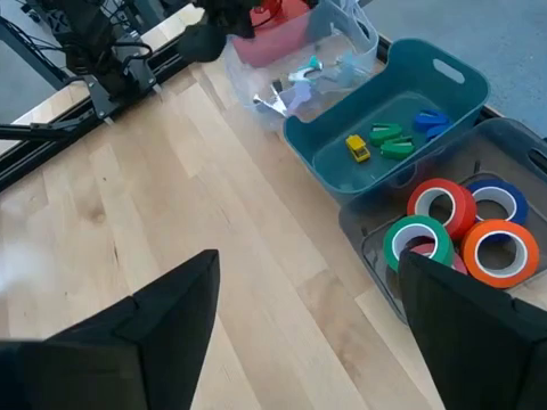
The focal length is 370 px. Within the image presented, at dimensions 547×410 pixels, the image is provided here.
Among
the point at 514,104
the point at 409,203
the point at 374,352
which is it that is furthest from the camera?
the point at 514,104

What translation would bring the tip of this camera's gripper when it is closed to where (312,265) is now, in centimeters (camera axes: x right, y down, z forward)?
(3.4, 5.3, 32.1)

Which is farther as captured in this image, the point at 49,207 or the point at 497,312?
the point at 49,207

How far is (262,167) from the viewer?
52.3 centimetres

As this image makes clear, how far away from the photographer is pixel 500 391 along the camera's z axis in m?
0.07

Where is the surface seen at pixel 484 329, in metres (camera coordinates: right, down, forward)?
(0.040, 0.023, 0.069)

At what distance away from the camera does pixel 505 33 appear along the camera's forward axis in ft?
4.93

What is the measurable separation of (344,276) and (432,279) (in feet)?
1.10

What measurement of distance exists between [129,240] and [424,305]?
0.51 m

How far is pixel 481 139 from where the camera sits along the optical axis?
406 mm

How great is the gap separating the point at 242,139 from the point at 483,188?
333mm

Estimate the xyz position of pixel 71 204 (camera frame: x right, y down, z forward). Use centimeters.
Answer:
(-33.8, -0.1, 62.1)

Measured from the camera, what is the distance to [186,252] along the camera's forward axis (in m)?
0.50

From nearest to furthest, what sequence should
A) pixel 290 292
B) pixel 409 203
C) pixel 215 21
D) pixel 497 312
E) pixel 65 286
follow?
pixel 497 312
pixel 409 203
pixel 290 292
pixel 215 21
pixel 65 286

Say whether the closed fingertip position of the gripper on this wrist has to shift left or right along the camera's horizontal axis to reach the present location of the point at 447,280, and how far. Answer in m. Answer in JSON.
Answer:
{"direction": "right", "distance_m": 0.027}

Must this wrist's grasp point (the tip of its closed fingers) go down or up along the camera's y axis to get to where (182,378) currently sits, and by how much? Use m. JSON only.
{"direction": "down", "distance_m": 0.018}

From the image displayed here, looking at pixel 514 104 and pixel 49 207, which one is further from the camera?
pixel 514 104

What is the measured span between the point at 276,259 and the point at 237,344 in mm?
106

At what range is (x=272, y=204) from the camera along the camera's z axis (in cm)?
48.9

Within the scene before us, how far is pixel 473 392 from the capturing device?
7.2 centimetres

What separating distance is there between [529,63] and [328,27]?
122.2 cm

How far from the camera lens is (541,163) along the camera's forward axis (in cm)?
33.4

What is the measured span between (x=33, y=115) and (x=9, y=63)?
2599mm

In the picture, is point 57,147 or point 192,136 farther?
point 57,147

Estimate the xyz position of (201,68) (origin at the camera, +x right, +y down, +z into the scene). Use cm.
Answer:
(-13.4, -25.2, 68.4)

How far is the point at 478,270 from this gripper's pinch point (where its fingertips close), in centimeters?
28.9

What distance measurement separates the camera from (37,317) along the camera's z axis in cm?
52.8
